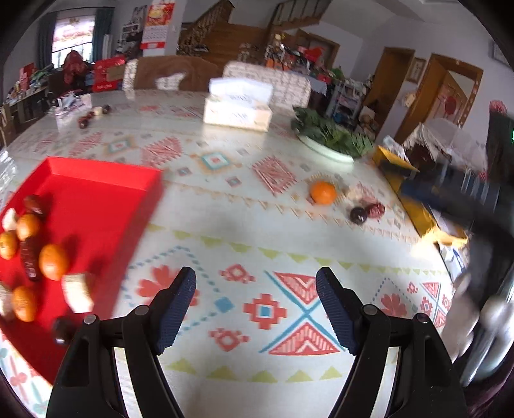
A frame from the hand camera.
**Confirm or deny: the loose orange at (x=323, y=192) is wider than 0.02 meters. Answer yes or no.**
Yes.

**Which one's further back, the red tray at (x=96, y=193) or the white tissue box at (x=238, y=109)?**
The white tissue box.

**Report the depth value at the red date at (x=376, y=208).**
26.9 centimeters.

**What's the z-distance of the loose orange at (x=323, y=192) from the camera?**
25.6 centimeters.

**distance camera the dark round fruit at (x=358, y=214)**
25.2 centimeters.

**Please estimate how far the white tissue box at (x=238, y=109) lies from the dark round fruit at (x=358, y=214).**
29.8 centimeters.

